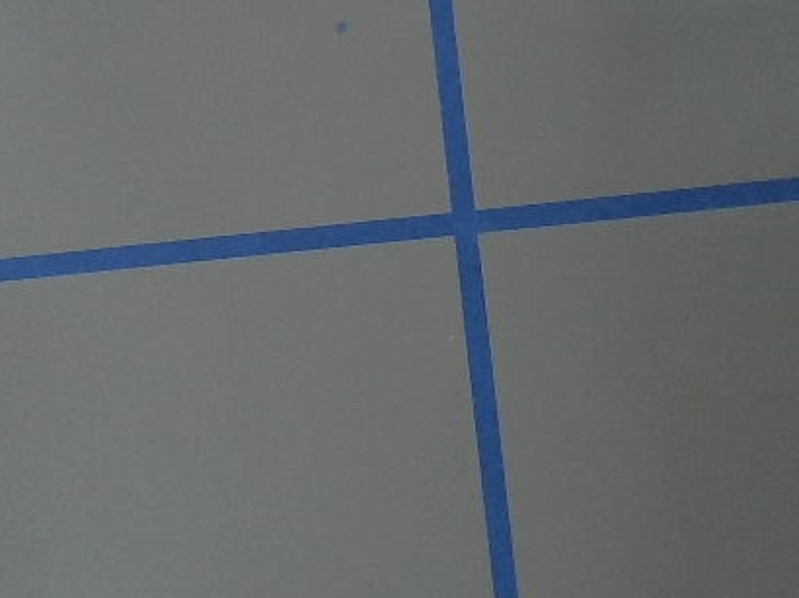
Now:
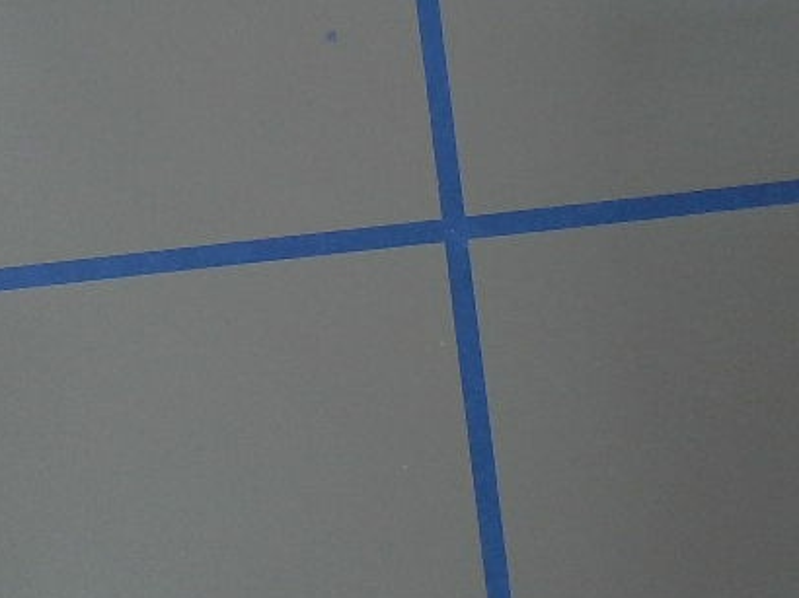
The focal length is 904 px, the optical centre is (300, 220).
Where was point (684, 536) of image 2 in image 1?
[693, 534]
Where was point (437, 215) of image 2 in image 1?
[447, 208]
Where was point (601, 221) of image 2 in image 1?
[612, 216]
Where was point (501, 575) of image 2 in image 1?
[508, 572]
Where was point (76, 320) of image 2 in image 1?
[83, 311]
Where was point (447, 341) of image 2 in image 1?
[456, 336]
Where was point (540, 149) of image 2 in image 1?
[552, 143]
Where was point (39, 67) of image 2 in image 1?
[47, 56]
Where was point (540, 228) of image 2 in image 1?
[551, 223]
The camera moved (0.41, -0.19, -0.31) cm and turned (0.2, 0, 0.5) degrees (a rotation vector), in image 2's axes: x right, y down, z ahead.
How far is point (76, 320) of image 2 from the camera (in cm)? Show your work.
Same point in image 1: (83, 311)
Lens distortion: small
Without the rotation = (83, 311) rotated by (-0.2, 0, -0.5) degrees = (84, 316)
Disparity in x = 84 - 76 = 8 px, too small to triangulate
Estimated depth ~ 40.6 cm
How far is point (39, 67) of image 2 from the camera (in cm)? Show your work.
Same point in image 1: (47, 56)
Lens distortion: small
Without the rotation = (47, 56) rotated by (-0.2, 0, -0.5) degrees = (46, 61)
Disparity in x = 46 - 39 = 7 px, too small to triangulate
Estimated depth ~ 41.2 cm
